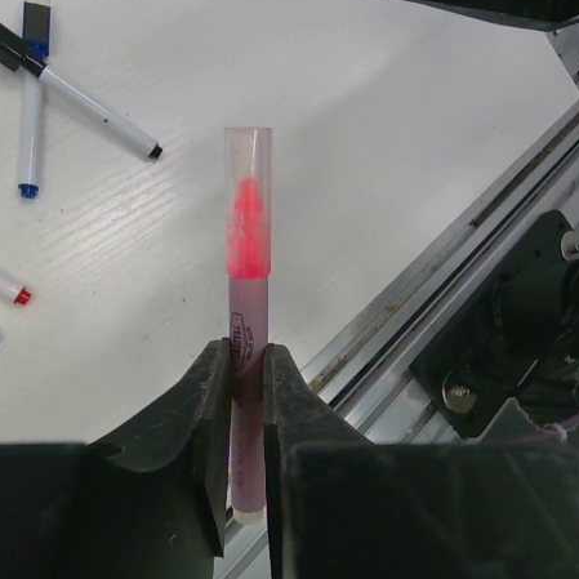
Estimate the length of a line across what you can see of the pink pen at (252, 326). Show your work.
Physical size ≈ 1.0 cm
Edge pixels: (230, 326), (267, 326)
Size in the image = 267 - 230 = 37 px
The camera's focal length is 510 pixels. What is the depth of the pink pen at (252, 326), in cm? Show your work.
Distance from the camera = focal length * physical size / size in the image = 510 * 1.0 / 37 = 13.8 cm
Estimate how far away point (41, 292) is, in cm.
25.6
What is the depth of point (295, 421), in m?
0.09
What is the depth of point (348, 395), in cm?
32.5
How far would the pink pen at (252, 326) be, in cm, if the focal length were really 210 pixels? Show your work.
Distance from the camera = focal length * physical size / size in the image = 210 * 1.0 / 37 = 5.7 cm
